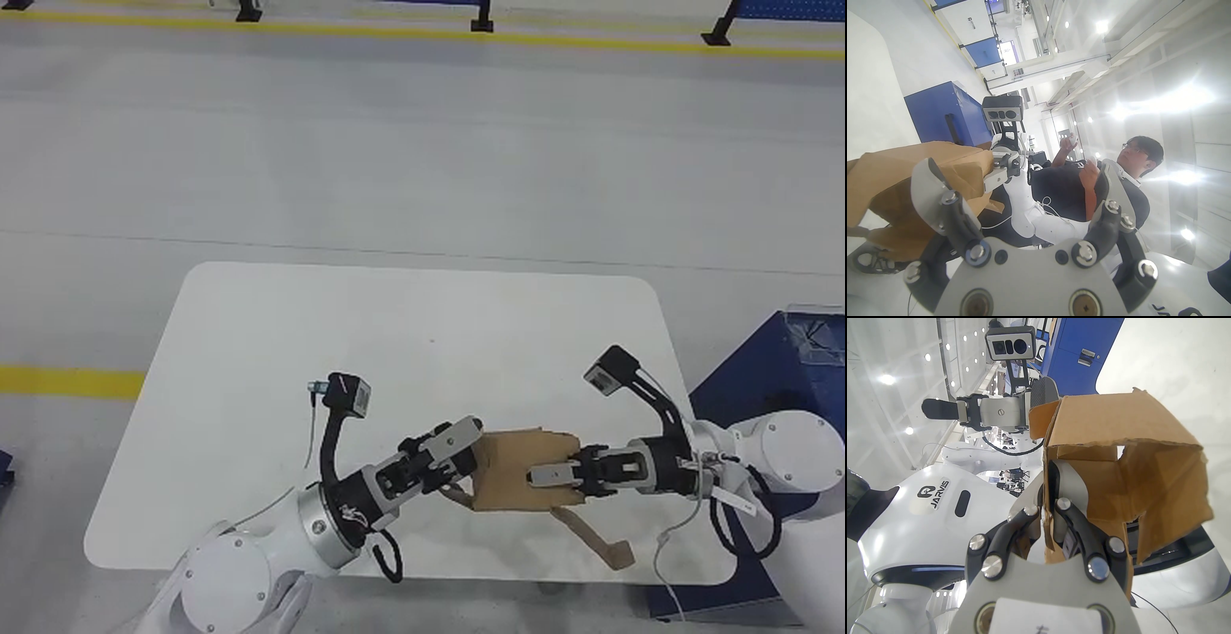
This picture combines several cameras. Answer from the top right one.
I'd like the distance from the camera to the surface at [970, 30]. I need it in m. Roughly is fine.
3.39
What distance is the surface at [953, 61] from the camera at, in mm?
3129
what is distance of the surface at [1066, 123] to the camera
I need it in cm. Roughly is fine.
786
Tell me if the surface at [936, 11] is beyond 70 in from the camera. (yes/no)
Yes.
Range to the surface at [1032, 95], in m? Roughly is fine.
7.25
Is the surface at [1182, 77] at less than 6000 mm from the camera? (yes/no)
Yes.
